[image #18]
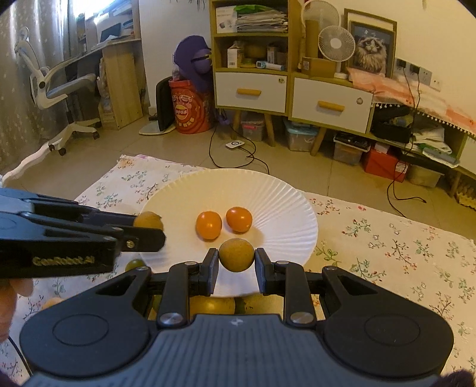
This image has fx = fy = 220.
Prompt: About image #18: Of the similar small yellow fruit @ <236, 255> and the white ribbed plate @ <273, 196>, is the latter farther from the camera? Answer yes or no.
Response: Yes

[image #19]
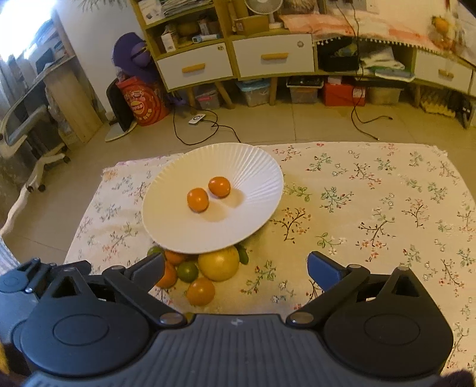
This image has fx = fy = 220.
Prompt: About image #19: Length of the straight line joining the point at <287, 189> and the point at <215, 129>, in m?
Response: 0.809 meters

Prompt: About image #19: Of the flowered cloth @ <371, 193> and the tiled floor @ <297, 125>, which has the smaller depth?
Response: The flowered cloth

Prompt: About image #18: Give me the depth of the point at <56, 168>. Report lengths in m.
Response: 1.153 meters

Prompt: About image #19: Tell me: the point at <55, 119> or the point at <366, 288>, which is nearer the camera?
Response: The point at <366, 288>

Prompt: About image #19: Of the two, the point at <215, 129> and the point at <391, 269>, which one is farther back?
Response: The point at <215, 129>

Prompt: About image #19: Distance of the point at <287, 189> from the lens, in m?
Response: 0.326 meters

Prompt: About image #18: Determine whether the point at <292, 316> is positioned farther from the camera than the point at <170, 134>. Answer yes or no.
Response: No

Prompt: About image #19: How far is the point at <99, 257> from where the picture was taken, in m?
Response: 0.323 meters

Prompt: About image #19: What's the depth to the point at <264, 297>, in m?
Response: 0.239 meters

